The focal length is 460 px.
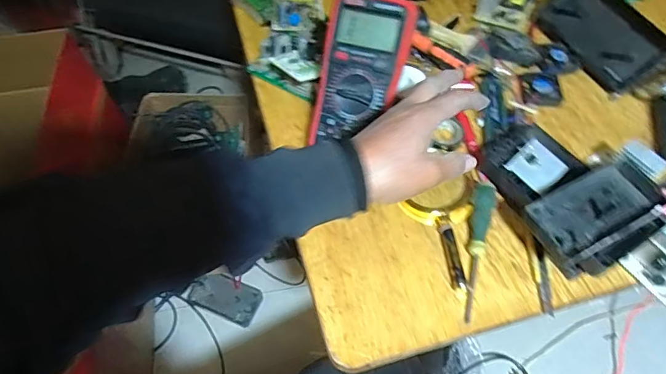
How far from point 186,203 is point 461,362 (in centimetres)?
75.5

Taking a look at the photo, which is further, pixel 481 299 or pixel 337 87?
pixel 337 87

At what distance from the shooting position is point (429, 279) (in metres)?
0.478

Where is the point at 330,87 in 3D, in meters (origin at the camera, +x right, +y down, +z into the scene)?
(-0.002, -0.111, 0.517)

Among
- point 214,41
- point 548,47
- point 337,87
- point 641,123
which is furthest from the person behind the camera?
point 214,41

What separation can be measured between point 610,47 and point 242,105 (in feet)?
2.500

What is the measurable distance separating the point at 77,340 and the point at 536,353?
900 mm

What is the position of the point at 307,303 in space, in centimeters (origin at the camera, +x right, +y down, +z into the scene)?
(-5.6, 25.6, 102.2)

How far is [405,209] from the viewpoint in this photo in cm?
52.2

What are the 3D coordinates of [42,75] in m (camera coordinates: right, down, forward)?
(-0.599, -0.229, 0.958)

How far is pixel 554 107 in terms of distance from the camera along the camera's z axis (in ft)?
1.960

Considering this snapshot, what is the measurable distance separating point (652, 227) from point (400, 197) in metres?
0.266

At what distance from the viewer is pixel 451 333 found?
17.63 inches

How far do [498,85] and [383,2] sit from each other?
21.4cm

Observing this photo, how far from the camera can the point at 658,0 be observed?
2.190 ft

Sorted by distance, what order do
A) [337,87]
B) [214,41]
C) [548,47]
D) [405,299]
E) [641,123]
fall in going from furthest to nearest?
[214,41] → [548,47] → [641,123] → [337,87] → [405,299]

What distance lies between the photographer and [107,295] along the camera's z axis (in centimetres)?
31.4

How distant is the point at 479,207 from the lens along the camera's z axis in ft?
1.636

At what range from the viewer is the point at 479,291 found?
47.3cm

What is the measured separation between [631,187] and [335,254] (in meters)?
0.306

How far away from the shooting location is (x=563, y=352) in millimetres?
954

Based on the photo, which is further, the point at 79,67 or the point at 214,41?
the point at 214,41

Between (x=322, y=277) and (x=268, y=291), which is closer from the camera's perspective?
(x=322, y=277)
